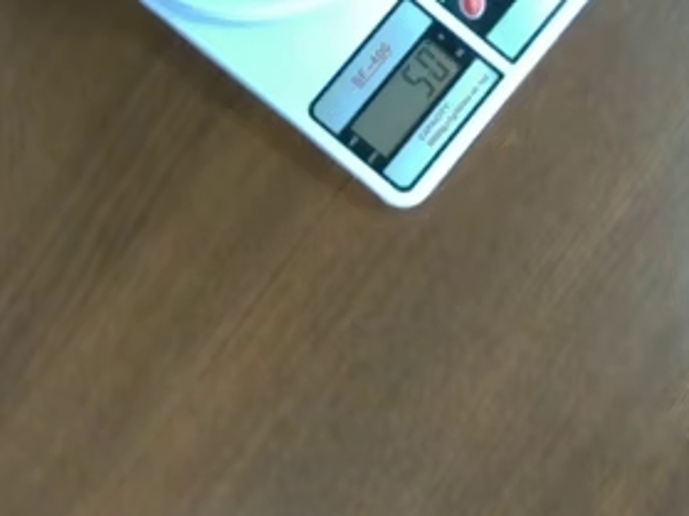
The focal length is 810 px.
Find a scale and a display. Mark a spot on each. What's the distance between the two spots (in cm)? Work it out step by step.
Scale: pixel (386, 40), depth ≈ 34.3 cm
Display: pixel (425, 75), depth ≈ 34.3 cm
Difference in the image plane ≈ 2.2 cm
Depth difference = 34.3 - 34.3 = 0.0 cm
Straight-line distance = sqrt(difference in the image plane^2 + depth difference^2) = sqrt(2.2^2 + 0.0^2) = 2.2 cm
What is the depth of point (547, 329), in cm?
34.4
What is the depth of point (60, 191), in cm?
36.0
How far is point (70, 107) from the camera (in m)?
0.366
